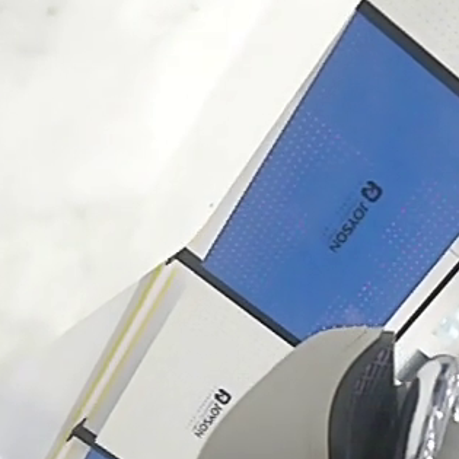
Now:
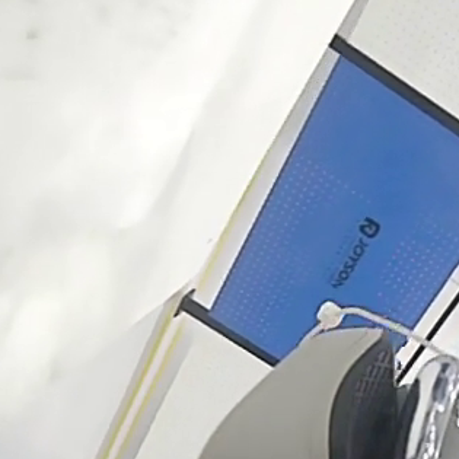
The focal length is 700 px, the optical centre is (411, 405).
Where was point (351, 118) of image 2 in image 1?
[364, 79]
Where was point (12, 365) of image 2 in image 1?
[4, 328]
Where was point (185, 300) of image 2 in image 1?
[179, 252]
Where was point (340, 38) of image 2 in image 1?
out of view
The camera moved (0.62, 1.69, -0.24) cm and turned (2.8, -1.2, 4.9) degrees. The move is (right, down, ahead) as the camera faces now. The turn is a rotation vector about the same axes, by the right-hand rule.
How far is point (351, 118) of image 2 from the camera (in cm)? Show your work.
Same point in image 1: (364, 79)
Lens distortion: small
Corrected for the turn = (364, 79) rotated by (-2.8, 1.2, -4.9) degrees = (354, 125)
Parallax in y = 125 - 118 = 7 px, too small to triangulate
Estimated depth ≈ 297.9 cm
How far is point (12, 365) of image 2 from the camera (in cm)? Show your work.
Same point in image 1: (4, 328)
Lens distortion: too large to triangulate
Estimated depth ≈ 37.0 cm
